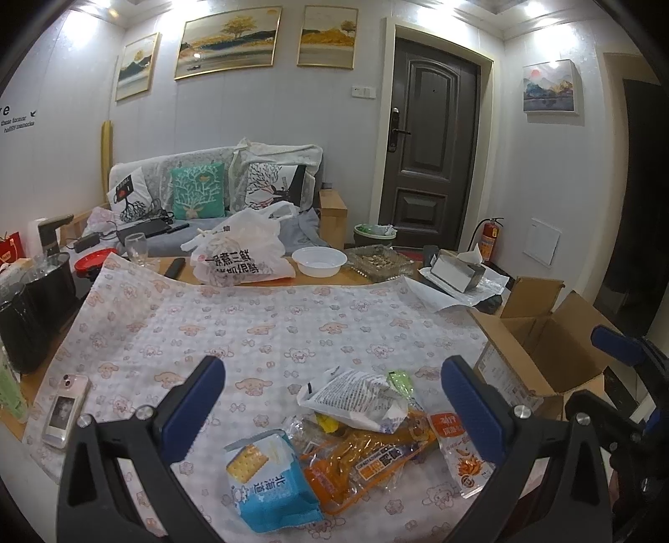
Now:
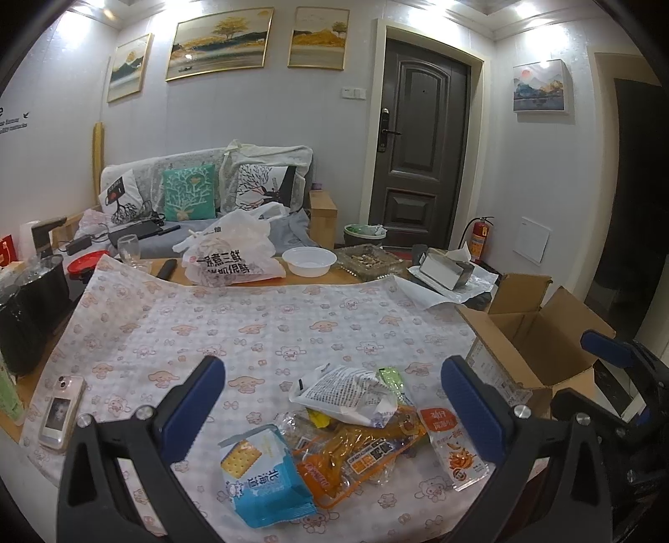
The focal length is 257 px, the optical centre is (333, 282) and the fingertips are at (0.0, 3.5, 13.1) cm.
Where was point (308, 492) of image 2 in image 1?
[314, 498]
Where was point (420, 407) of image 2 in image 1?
[429, 412]
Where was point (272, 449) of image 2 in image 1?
[279, 454]
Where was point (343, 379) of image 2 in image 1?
[353, 384]
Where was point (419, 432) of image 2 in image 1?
[429, 438]
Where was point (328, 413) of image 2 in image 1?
[336, 417]
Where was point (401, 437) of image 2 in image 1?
[410, 442]
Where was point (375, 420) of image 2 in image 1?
[385, 425]
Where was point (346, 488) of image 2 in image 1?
[353, 494]
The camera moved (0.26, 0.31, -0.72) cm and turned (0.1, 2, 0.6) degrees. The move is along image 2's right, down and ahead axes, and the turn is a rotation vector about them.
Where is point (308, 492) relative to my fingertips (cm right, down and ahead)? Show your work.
In image 1: (314, 498)
Lens distortion: too large to triangulate
Depth by eye ≈ 17.1 cm
Right of the camera ≈ -2.3 cm
Down from the camera ≈ 18.7 cm
From the fingertips = (right, down, depth) - fingertips = (-2.3, 18.7, 17.1) - (0.0, 3.5, 13.1) = (-2.3, 15.2, 4.0) cm
Between the fingers? no
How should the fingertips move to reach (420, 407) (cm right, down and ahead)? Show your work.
In image 1: (429, 412)
Lens distortion: too large to triangulate
Depth by eye ≈ 30.6 cm
Right of the camera ≈ 11.8 cm
Down from the camera ≈ 16.9 cm
From the fingertips = (right, down, depth) - fingertips = (11.8, 16.9, 30.6) - (0.0, 3.5, 13.1) = (11.8, 13.4, 17.5) cm
Between the fingers? no
